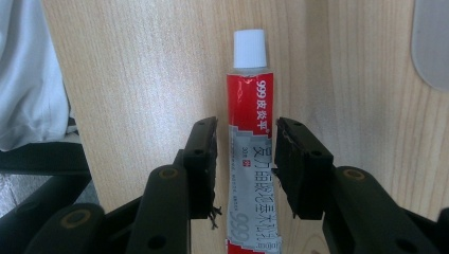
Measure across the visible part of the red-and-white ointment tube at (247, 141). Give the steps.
Physical size ≈ 1.7 cm
Edge pixels: (229, 141), (271, 141)
Apparent size = 271 - 229 = 42 px
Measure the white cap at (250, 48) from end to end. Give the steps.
Physical size ≈ 1.3 cm
Edge pixels: (250, 30), (250, 67)
Apparent size = 67 - 30 = 37 px
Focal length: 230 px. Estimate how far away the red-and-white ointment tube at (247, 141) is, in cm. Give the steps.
Distance from the camera = focal length · physical size / apparent size = 230 · 1.7 / 42 = 9.3 cm
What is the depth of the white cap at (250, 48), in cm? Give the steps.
Distance from the camera = focal length · physical size / apparent size = 230 · 1.3 / 37 = 8.1 cm
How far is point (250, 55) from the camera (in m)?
0.08
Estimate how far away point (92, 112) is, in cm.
12.3
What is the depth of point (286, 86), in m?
0.12
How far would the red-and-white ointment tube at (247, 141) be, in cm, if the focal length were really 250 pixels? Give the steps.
Distance from the camera = focal length · physical size / apparent size = 250 · 1.7 / 42 = 10.1 cm
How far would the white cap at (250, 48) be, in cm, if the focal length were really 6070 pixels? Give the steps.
Distance from the camera = focal length · physical size / apparent size = 6070 · 1.3 / 37 = 213.3 cm
